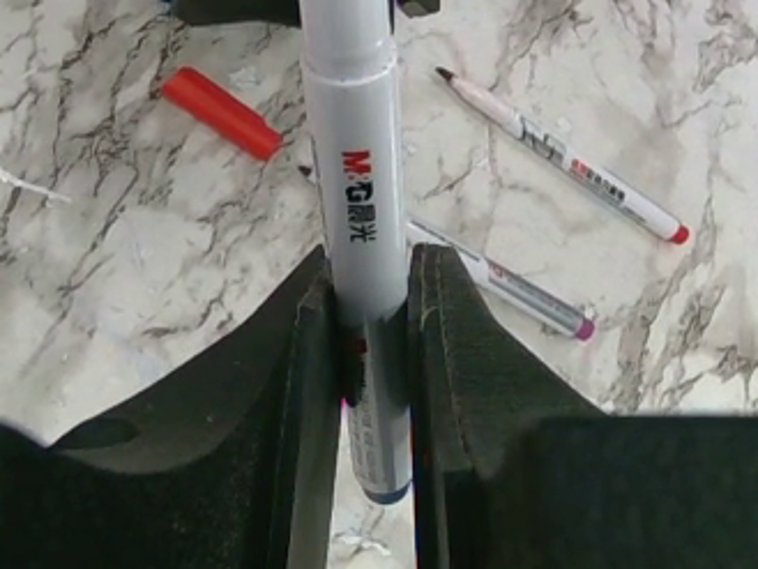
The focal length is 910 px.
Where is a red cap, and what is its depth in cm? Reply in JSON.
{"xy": [192, 88], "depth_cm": 29.1}
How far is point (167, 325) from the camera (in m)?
0.28
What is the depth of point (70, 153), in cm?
27.5
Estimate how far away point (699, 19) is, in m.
0.45
